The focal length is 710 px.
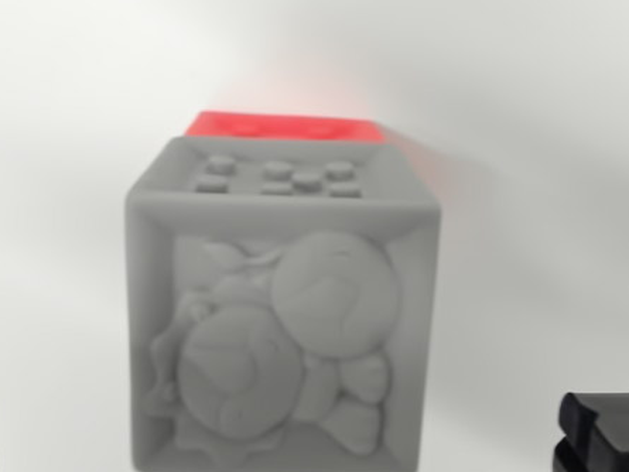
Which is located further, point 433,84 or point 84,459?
point 84,459

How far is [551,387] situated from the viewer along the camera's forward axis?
25.3 centimetres

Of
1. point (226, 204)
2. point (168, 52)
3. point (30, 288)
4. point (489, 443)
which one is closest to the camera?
point (226, 204)

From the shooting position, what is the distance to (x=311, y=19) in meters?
0.214

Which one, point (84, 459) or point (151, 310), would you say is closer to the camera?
point (151, 310)

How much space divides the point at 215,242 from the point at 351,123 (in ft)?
0.347

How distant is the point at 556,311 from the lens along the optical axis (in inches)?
9.62

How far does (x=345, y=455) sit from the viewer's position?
5.26 inches

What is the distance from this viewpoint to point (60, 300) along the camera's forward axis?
0.780 feet

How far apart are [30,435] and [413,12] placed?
19.3 cm

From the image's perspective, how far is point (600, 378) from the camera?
0.827ft

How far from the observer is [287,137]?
19.8 centimetres

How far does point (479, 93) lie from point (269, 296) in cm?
12.6

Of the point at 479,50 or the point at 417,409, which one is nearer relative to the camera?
the point at 417,409

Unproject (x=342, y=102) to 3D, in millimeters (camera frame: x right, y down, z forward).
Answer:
(9, -42, 222)

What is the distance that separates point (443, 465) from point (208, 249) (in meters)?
0.172

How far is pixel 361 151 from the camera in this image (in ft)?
0.544

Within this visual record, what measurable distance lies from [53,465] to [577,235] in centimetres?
19.8

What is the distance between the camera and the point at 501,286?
24.1cm

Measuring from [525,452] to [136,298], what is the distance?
18.5 centimetres

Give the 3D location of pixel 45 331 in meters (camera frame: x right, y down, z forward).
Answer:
(-0.091, 0.032, 0.241)

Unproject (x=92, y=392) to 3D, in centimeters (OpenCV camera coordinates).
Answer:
(-7.7, 5.4, 24.8)

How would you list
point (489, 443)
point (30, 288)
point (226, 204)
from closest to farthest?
1. point (226, 204)
2. point (30, 288)
3. point (489, 443)
